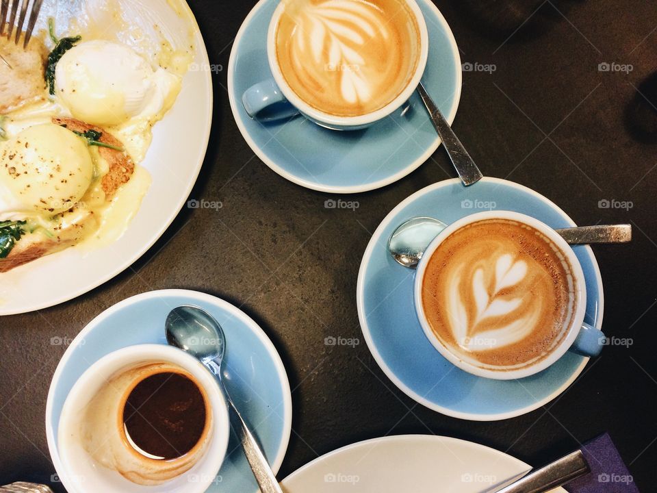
Camera-to-poached egg at x=112, y=83 range? Roughly is fine.
39 cm

Camera-to-metal spoon at x=431, y=227 range? Roughly is fine.
37 cm

Camera-to-light blue saucer at x=406, y=328 range? Roughly is fine.
37 cm

Camera-to-white coffee cup at x=575, y=326 range? Roughly is fine.
33 cm

